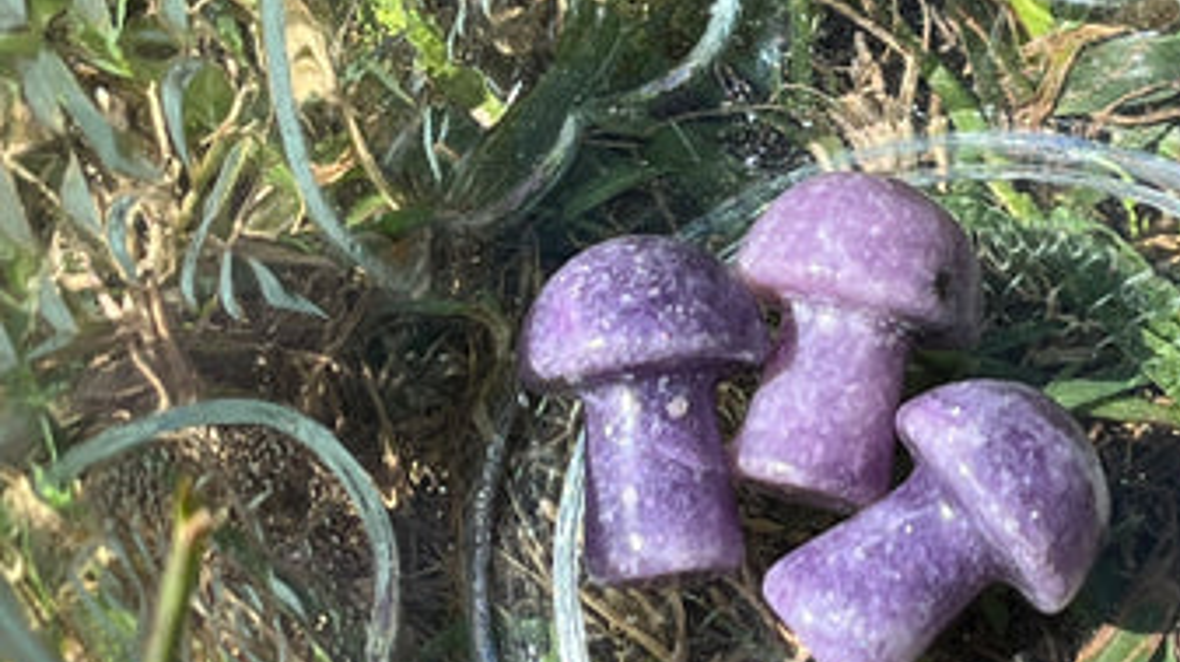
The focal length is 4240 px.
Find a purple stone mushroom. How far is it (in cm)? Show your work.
Pixel: (947, 534)
Edge pixels: (807, 646), (1080, 429)
Size in the image = sqrt((1080 - 807)^2 + (646 - 429)^2) = 349 px
Physical size: about 2.0 cm
Distance from the camera = focal length * physical size / size in the image = 4240 * 2.0 / 349 = 24.3 cm
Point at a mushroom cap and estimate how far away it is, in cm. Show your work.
Pixel: (866, 253)
Edge pixels: (754, 218), (978, 285)
Size in the image = sqrt((978 - 754)^2 + (285 - 218)^2) = 234 px
Physical size: about 1.4 cm
Distance from the camera = focal length * physical size / size in the image = 4240 * 1.4 / 234 = 25.4 cm
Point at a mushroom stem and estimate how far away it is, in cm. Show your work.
Pixel: (908, 572)
Edge pixels: (807, 649), (968, 516)
Size in the image = sqrt((968 - 807)^2 + (649 - 516)^2) = 209 px
Physical size: about 1.2 cm
Distance from the camera = focal length * physical size / size in the image = 4240 * 1.2 / 209 = 24.3 cm
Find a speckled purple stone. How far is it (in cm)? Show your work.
Pixel: (649, 397)
Edge pixels: (632, 236), (663, 576)
Size in the image = sqrt((663 - 632)^2 + (576 - 236)^2) = 341 px
Physical size: about 2.0 cm
Distance from the camera = focal length * physical size / size in the image = 4240 * 2.0 / 341 = 24.9 cm
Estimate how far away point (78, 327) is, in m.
0.23
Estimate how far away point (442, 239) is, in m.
0.26
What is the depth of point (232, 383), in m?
0.24
